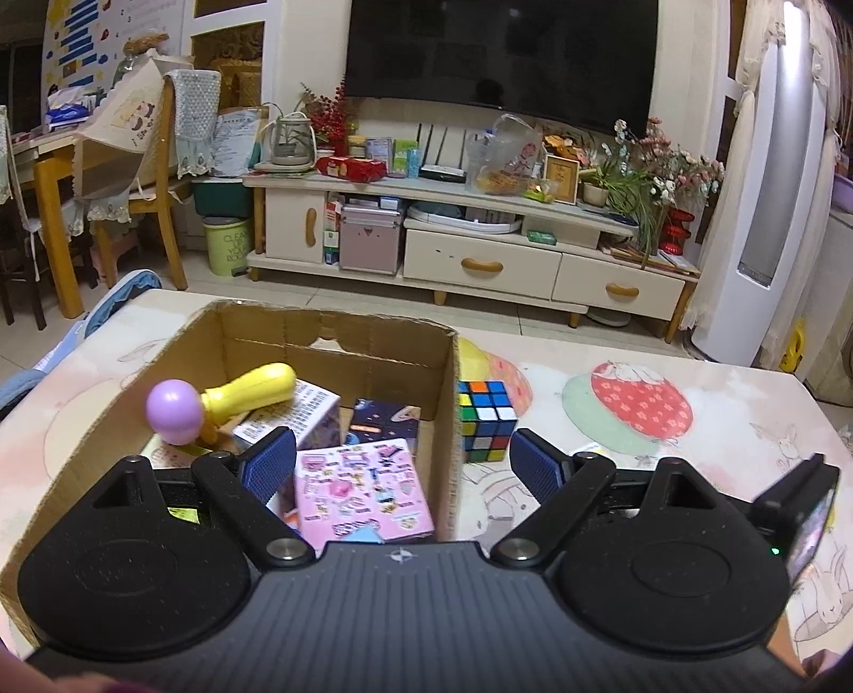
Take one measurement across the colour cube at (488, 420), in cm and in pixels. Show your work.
Actual size ≈ 6.7 cm
Edges: (486, 381), (492, 461)
Size in the image = sqrt((492 - 486)^2 + (461 - 381)^2) = 80 px
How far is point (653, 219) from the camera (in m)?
1.204
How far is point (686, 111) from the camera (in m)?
1.116
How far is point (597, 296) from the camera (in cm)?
128.5
